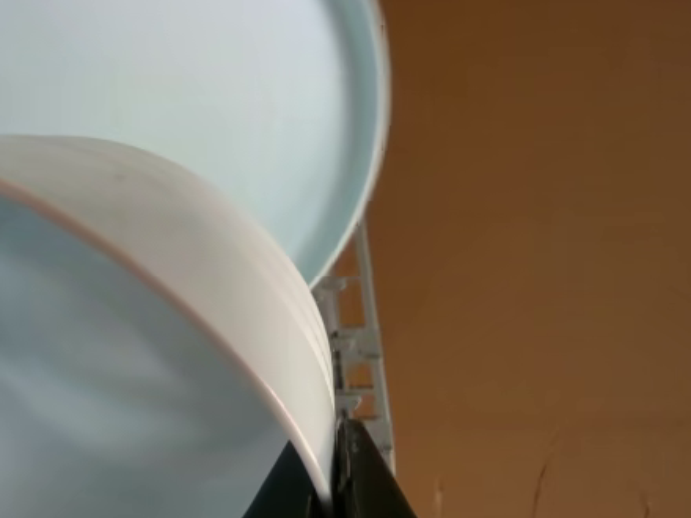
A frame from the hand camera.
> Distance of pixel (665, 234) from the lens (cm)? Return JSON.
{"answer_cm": 53.7}
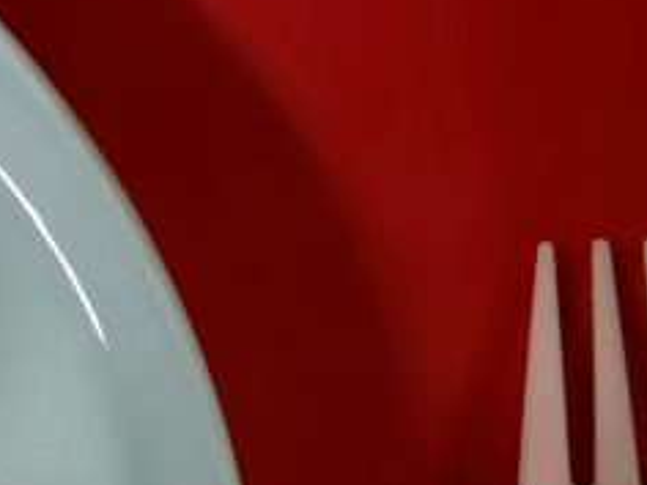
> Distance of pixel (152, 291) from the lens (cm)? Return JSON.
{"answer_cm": 9.4}
